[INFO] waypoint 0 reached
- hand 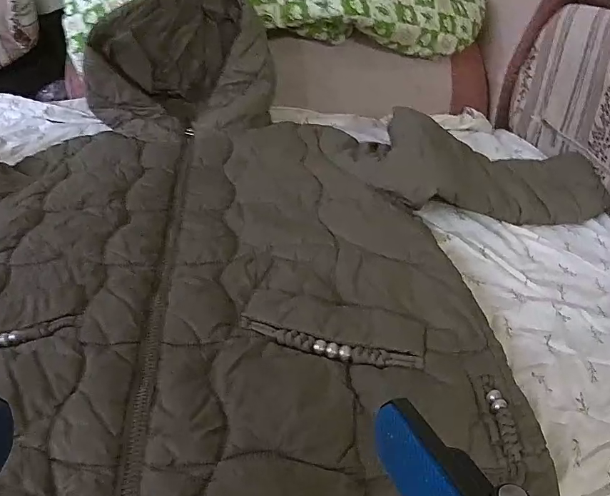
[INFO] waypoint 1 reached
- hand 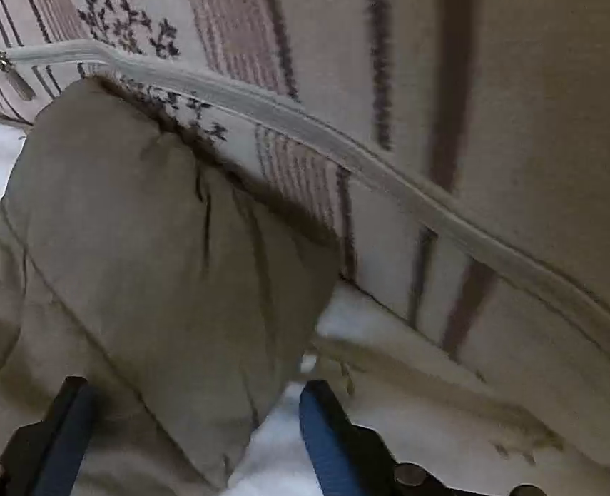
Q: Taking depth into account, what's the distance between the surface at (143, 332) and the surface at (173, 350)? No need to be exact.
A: Estimated: 1 centimeter.
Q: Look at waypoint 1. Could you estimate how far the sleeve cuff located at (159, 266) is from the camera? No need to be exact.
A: I'd say 12 centimeters.
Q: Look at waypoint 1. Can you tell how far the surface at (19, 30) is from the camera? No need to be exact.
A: Somewhere near 13 centimeters.
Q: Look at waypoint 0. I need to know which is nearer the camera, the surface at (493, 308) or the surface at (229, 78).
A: It looks like the surface at (493, 308) is nearer.
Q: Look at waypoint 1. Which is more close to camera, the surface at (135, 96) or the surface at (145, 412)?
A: That's the surface at (145, 412).
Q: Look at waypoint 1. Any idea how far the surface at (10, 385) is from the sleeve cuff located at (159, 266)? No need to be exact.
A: Around 7 centimeters.
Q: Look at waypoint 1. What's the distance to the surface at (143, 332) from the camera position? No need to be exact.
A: Roughly 12 centimeters from the viewpoint.
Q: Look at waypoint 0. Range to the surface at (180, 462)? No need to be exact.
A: Roughly 22 centimeters from the viewpoint.
